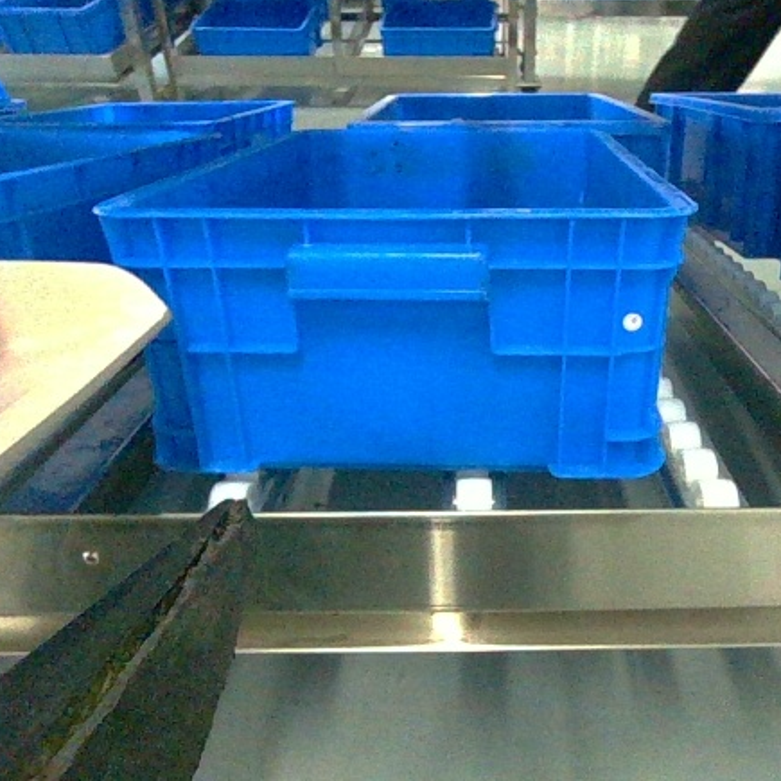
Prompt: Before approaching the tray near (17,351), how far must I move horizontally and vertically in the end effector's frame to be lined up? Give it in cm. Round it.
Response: Left: 24 cm, down: 10 cm.

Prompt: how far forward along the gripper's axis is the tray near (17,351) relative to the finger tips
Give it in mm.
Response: 232 mm.

